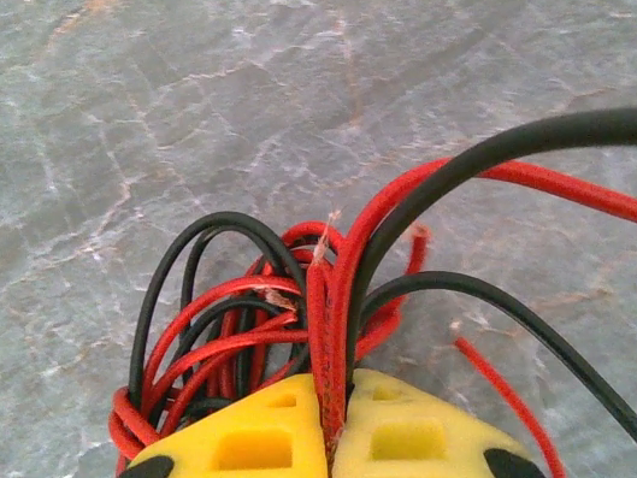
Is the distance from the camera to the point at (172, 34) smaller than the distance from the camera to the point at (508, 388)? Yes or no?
No.
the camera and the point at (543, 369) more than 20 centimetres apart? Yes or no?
No.
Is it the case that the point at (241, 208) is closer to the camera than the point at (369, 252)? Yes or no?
No.
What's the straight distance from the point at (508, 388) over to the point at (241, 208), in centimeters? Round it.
About 10 centimetres.
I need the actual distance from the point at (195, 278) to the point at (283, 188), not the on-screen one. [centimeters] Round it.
About 4 centimetres.
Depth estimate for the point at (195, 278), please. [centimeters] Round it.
About 15 centimetres.
